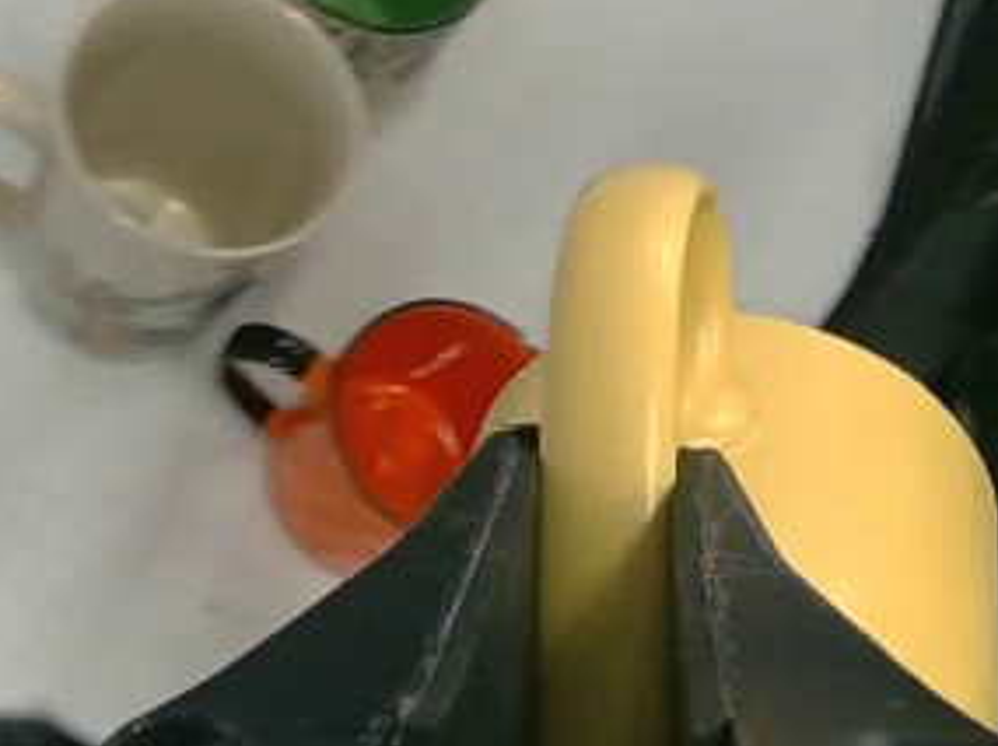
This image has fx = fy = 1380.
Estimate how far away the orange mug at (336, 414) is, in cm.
50.6
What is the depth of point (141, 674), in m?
0.473
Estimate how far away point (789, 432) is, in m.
0.164
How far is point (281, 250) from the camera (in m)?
0.404
